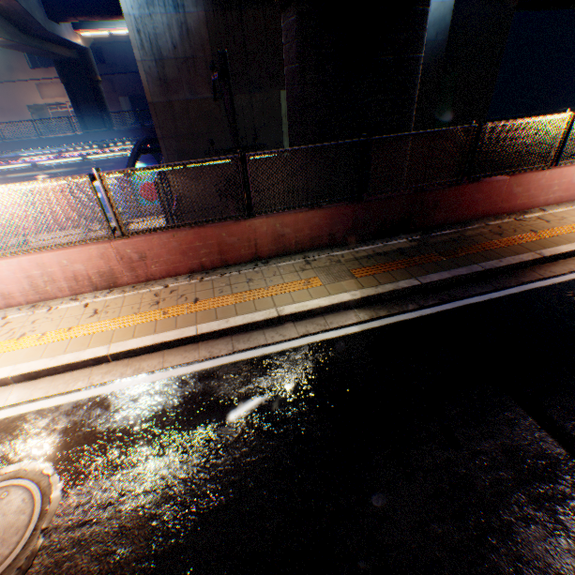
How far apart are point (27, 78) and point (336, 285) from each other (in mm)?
50067

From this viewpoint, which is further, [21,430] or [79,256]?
[79,256]

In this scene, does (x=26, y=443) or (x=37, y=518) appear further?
(x=26, y=443)

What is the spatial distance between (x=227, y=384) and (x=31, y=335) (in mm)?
3709

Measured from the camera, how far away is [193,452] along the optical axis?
11.5 feet

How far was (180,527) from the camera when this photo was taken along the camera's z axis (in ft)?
9.57

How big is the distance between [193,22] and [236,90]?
113 inches

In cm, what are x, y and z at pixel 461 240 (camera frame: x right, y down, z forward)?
(398, -108, 694)

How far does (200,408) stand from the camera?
399cm

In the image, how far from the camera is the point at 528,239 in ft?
22.2

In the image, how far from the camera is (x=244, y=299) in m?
5.59

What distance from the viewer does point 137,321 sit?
527cm

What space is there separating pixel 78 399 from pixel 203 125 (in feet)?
46.4

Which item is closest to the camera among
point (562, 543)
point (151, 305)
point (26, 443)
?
point (562, 543)

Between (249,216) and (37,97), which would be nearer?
(249,216)

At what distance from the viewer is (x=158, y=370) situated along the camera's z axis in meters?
4.58

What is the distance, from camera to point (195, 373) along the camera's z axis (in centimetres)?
448

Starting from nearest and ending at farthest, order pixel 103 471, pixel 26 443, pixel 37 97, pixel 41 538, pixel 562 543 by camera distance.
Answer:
pixel 562 543
pixel 41 538
pixel 103 471
pixel 26 443
pixel 37 97

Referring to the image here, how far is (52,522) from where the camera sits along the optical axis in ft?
9.90

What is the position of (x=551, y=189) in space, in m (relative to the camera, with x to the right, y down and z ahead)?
(6.83, -2.53, 7.86)

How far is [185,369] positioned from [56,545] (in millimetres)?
2200

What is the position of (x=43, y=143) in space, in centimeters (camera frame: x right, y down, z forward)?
(-1868, -1105, 2270)

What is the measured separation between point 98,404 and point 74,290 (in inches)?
115
